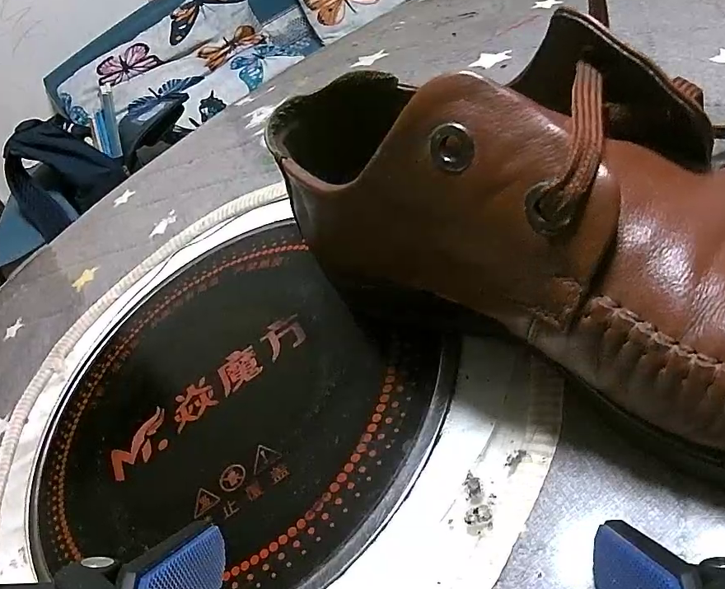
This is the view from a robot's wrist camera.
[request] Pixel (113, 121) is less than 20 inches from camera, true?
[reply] No.
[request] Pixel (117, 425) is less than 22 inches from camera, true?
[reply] Yes.
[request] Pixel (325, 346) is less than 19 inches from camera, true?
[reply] Yes.
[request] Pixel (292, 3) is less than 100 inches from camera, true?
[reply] Yes.
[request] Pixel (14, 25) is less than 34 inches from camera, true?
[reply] No.
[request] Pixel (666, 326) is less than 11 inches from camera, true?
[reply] Yes.
